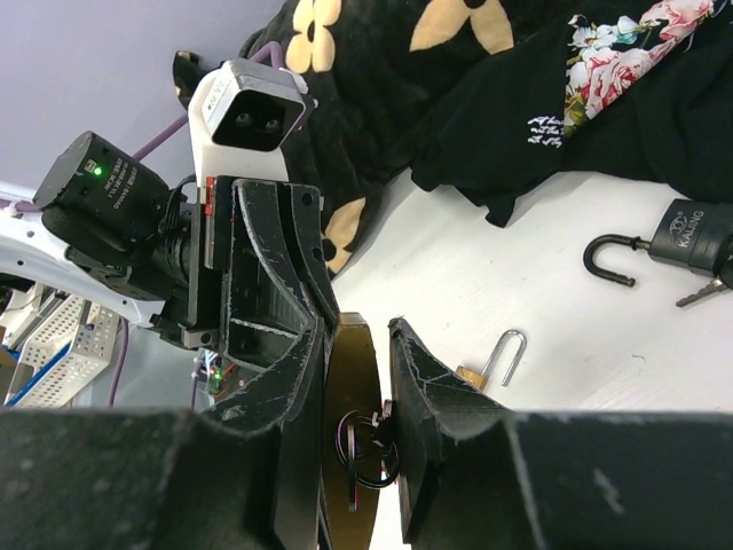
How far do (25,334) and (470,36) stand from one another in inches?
56.21

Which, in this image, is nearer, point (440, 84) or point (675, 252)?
point (675, 252)

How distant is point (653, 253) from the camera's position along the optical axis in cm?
36.4

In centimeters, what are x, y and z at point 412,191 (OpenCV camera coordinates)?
(6.2, -11.2, 59.2)

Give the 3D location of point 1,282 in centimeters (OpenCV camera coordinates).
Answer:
(-106.9, 1.8, 129.8)

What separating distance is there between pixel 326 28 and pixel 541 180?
29.6cm

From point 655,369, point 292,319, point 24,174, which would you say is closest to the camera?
point 292,319

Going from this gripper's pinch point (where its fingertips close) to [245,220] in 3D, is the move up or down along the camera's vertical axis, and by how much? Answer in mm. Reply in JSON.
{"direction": "up", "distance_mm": 45}

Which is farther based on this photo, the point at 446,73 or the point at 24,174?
the point at 24,174

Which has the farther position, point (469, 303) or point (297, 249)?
point (469, 303)

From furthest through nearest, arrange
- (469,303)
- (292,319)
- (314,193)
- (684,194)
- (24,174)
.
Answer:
(24,174)
(469,303)
(684,194)
(314,193)
(292,319)

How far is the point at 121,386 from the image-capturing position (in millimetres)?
851

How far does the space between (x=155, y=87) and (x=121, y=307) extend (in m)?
0.374

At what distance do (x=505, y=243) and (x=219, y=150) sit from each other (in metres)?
0.327

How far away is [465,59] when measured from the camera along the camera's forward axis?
512mm

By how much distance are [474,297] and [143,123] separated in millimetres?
608

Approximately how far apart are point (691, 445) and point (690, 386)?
0.367 metres

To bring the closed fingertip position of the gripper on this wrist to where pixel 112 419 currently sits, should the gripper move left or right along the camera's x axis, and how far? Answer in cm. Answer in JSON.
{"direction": "left", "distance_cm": 1.8}

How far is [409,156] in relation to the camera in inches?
23.09

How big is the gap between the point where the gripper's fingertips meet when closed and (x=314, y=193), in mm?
129

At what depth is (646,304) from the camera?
14.40 inches

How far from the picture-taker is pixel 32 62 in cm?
62.6

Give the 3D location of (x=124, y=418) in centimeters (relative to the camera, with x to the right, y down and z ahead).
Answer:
(-1.9, 1.1, 3.4)

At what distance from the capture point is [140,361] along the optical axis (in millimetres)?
852

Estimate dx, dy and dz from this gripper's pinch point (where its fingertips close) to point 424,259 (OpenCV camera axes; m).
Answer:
(0.071, -0.037, 0.382)

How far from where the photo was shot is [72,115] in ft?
2.245

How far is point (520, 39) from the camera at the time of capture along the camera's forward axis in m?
0.506
